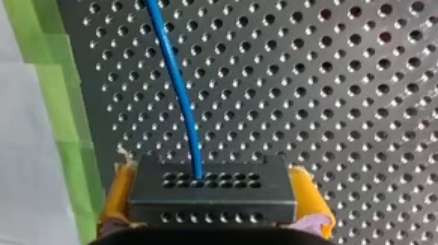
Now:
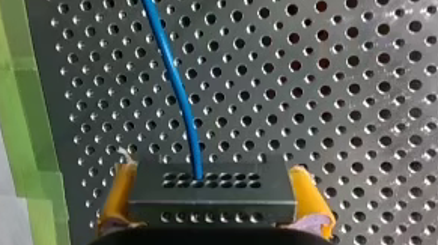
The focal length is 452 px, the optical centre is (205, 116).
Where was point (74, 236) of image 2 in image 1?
[87, 102]
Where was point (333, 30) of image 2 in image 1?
out of view
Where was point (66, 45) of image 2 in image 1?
out of view
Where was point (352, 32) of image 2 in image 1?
out of view
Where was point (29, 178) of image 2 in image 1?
[34, 43]
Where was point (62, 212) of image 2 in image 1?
[73, 78]
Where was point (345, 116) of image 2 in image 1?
out of view
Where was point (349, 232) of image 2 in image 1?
[372, 82]
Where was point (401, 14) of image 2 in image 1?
out of view
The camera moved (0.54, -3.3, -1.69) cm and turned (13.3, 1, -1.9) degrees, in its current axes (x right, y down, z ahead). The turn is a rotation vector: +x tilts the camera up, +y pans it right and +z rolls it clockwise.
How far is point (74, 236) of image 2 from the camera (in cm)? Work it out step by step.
Same point in image 1: (87, 102)
Lens distortion: small
With the camera's turn undone = (87, 102) rotated by (-13.3, -1, 1.9) degrees = (75, 204)
Disparity in y = 204 - 236 = -32 px
Pixels from centre = 204 - 116 = 88 px
Depth = (focal length * move down - pixels from centre * move ahead) / disparity = (452 * (-3.3) - 88 * (-1.69)) / (-32) = (-1491.6 - (-148.72)) / (-32) = -1342.88 / (-32) = 42.0 cm
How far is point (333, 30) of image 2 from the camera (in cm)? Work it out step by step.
Same point in image 1: out of view, so can't triangulate
Depth ~ 32.2 cm
